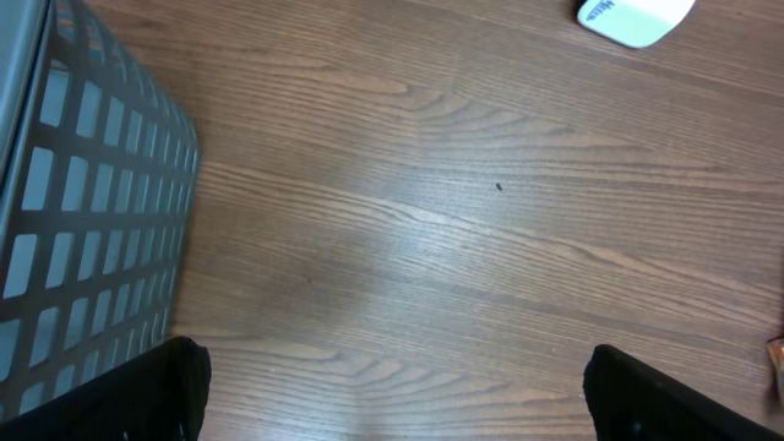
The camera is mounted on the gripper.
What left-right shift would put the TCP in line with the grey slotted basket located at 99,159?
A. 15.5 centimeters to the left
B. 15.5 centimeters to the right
A.
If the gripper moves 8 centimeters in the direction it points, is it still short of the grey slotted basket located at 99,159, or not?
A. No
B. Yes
B.
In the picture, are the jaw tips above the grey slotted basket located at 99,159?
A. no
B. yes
A.
